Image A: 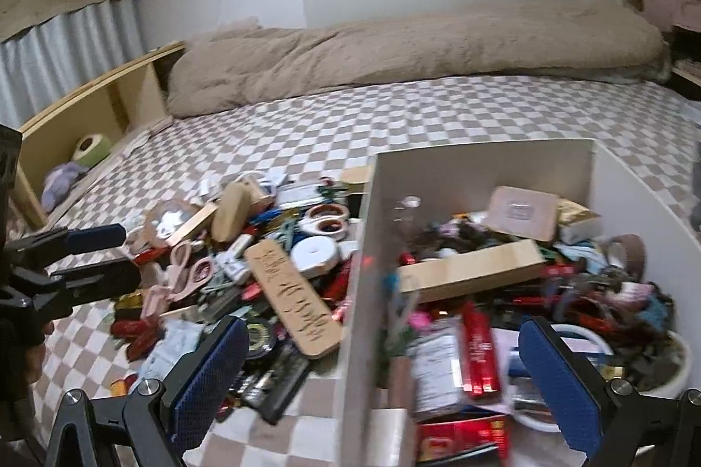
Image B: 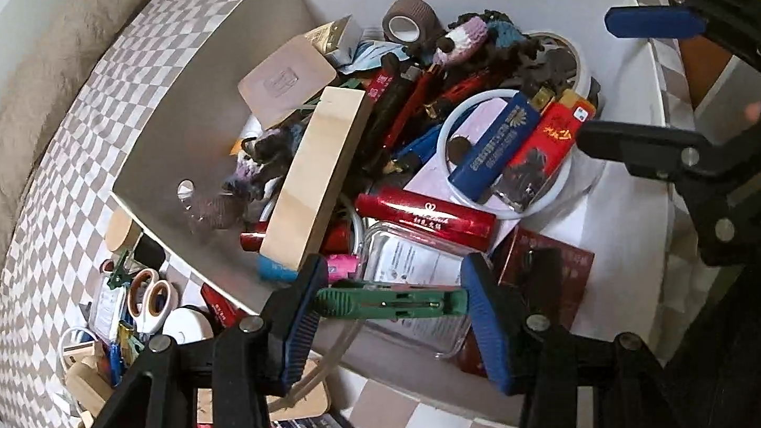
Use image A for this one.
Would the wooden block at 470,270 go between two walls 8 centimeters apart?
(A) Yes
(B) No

(A) Yes

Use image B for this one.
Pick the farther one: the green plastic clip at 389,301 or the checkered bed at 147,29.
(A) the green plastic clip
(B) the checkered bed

(B) the checkered bed

